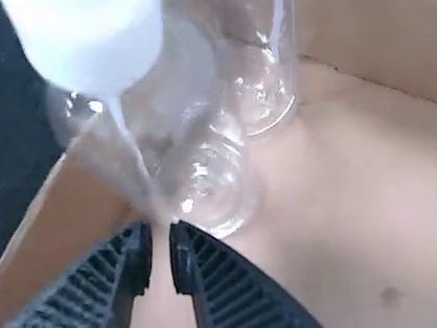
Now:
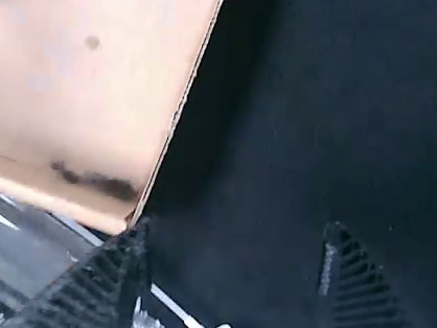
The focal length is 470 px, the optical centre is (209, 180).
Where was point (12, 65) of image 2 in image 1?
hidden
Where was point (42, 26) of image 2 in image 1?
[314, 263]
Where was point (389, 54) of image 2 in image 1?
out of view
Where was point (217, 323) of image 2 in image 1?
out of view
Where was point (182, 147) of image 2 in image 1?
out of view
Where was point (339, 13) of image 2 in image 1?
out of view
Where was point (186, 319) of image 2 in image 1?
out of view
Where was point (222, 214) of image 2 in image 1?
out of view
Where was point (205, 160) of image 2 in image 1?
out of view
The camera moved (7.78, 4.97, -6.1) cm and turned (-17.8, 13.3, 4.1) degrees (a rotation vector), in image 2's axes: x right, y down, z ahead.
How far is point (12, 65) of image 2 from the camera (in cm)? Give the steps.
Same point in image 1: hidden, so can't triangulate
Depth: about 22.7 cm
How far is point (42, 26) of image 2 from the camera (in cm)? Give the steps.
Same point in image 1: (314, 263)
Lens distortion: small
Corrected for the turn = (314, 263) rotated by (17.8, -13.3, -4.1) degrees = (203, 111)
Shift in x = 203 - 42 = 161 px
Pixels from centre = 203 - 209 = -6 px
Depth = (focal length * move right - pixels from centre * move ahead) / shift = (470 * 7.78 - (-6) * (-6.1)) / 161 = (3656.6 - 36.6) / 161 = 3620 / 161 = 22.5 cm
